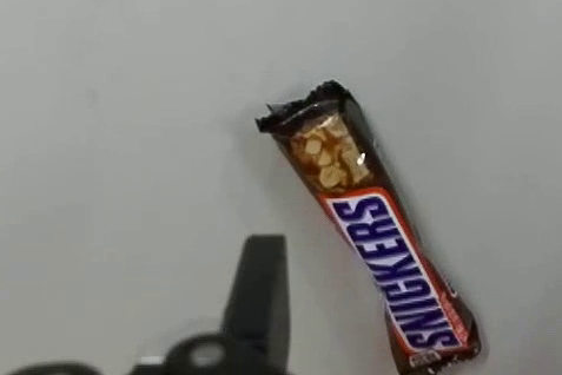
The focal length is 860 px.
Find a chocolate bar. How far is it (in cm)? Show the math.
Position in the image: (382, 248)
Opposite edges: (298, 98), (451, 365)
Apparent size = √((451 - 298)² + (365 - 98)²) = 308 px
Actual size ≈ 12.3 cm
Distance from the camera = focal length × actual size / apparent size = 860 × 12.3 / 308 = 34.3 cm
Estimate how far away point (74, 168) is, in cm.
33.0
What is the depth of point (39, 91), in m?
0.318
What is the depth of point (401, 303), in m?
0.329
